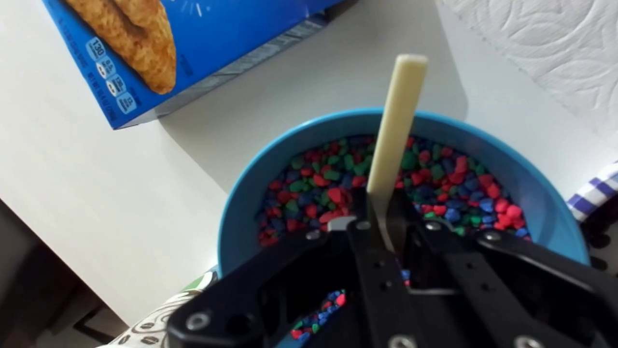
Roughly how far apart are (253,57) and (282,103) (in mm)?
39

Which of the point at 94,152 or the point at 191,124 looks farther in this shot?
the point at 94,152

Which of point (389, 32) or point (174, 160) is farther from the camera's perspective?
point (174, 160)

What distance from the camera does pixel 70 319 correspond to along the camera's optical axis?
1.61m

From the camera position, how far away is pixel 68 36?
207 mm

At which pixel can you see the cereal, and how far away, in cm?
[309,193], 19.8 cm

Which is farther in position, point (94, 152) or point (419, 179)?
point (94, 152)

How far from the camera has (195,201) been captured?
0.887ft

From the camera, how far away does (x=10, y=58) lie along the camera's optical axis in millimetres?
279

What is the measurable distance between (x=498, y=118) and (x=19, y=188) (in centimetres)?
39.1

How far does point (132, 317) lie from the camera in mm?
332

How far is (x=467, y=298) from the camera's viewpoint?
86 millimetres

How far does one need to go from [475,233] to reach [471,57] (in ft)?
0.36

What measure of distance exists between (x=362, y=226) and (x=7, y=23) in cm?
31.7

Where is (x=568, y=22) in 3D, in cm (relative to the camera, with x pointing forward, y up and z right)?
(17.3, 7.5, 12.5)

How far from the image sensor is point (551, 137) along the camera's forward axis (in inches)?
7.49

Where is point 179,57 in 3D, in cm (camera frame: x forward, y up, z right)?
(19.1, 6.3, -7.1)

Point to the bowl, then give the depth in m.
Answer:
[239, 227], 0.198 m

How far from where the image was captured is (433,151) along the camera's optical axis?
0.18m
